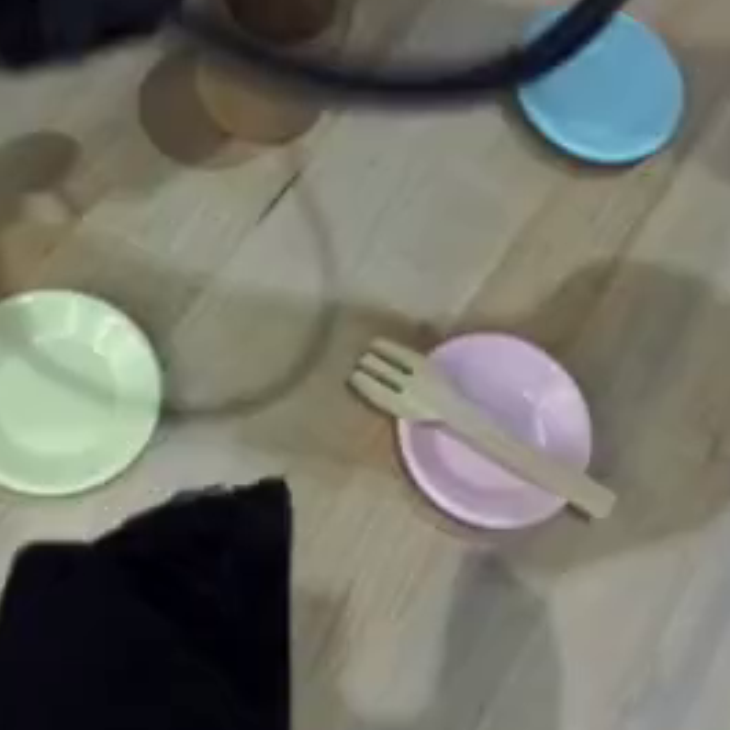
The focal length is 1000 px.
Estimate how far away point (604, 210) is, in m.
0.44
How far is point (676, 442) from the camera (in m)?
0.42
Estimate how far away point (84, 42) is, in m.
0.27
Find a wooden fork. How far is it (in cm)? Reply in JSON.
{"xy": [483, 428], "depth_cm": 38.8}
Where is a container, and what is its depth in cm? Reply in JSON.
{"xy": [268, 1], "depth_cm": 40.0}
